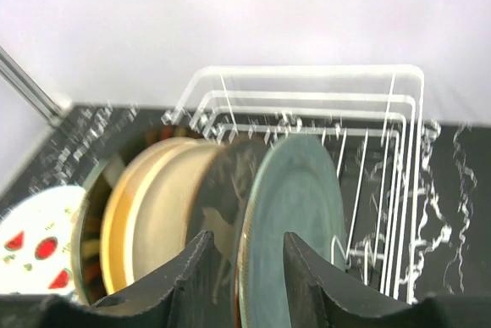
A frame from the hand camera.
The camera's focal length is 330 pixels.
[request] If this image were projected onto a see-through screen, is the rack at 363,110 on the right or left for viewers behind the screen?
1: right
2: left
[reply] 2: left
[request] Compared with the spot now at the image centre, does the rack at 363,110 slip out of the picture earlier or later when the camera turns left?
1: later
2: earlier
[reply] 2: earlier
